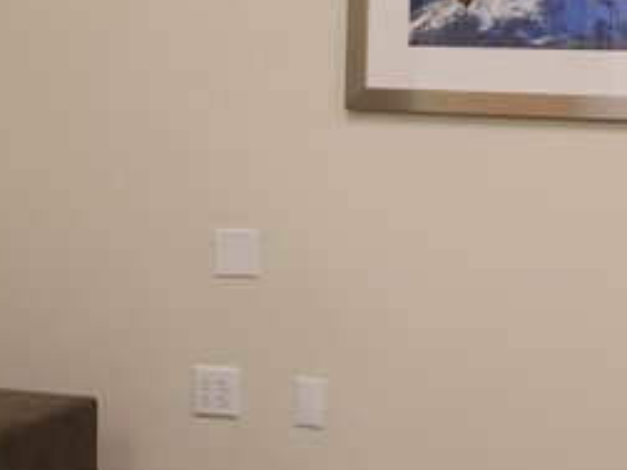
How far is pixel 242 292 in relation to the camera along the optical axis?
3.85 m

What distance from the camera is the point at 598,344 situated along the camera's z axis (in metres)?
3.47

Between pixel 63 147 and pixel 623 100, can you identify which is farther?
pixel 63 147

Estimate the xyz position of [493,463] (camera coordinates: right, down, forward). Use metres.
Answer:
(0.42, 0.53, 3.61)

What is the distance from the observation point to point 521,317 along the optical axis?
11.6 ft

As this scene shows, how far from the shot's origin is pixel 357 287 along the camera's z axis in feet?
12.2

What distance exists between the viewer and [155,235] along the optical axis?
395cm

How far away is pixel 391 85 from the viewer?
3632 mm

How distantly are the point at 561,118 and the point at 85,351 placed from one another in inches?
54.5

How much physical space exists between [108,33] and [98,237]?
0.51 meters

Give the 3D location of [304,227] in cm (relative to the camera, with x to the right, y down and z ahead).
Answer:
(-2, -2, 377)

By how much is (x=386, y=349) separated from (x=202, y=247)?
21.1 inches

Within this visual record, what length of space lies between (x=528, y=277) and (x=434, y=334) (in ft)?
0.89

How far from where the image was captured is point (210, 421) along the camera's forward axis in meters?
3.91

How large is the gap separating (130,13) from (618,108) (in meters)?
1.26

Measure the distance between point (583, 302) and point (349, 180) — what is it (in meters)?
0.63

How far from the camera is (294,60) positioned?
3.75 m

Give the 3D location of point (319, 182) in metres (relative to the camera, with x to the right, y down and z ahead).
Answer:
(0.02, -0.12, 3.75)

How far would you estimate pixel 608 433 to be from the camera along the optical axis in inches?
137
